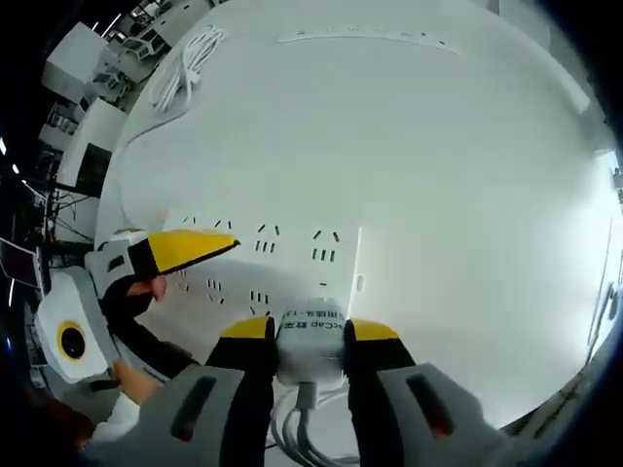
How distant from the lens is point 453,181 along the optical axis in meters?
0.152

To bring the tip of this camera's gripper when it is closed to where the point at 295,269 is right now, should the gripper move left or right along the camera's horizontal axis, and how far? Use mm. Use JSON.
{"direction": "left", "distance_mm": 22}

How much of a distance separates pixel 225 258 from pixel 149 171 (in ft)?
0.773

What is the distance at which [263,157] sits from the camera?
0.638 ft

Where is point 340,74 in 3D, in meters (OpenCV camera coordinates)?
(0.035, -0.187, 0.188)

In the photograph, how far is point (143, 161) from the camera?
25.2 cm

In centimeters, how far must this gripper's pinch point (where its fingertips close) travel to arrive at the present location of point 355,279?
4.7

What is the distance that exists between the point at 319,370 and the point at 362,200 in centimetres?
13.2

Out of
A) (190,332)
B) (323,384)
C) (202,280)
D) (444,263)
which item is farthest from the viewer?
(190,332)

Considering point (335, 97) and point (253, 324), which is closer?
point (253, 324)

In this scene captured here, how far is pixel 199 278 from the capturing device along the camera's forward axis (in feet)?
0.551

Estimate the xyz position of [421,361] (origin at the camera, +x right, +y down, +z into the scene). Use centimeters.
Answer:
(10.1, 11.8, 14.0)

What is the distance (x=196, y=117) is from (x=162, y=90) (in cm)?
13.8

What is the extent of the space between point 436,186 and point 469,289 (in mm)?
99

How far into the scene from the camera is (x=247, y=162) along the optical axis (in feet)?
0.649

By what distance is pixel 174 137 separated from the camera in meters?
0.236

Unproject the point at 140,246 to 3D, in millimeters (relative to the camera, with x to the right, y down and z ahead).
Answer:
(-94, 8, 86)

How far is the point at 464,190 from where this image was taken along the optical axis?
148 millimetres

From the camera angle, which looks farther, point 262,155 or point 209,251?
point 262,155

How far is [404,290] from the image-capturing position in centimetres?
15.3

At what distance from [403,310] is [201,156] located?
0.899 feet

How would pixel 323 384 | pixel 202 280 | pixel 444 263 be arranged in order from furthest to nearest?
pixel 202 280 → pixel 444 263 → pixel 323 384

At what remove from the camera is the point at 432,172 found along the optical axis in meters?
0.157

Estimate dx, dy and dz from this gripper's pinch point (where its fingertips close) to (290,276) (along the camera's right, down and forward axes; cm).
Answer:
(-2.6, -2.3, 2.1)

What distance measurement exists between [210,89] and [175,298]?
1.003 ft

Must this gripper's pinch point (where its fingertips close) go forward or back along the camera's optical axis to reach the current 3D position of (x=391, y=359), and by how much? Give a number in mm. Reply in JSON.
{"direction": "back", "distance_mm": 61}

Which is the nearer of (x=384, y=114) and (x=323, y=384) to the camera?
(x=323, y=384)
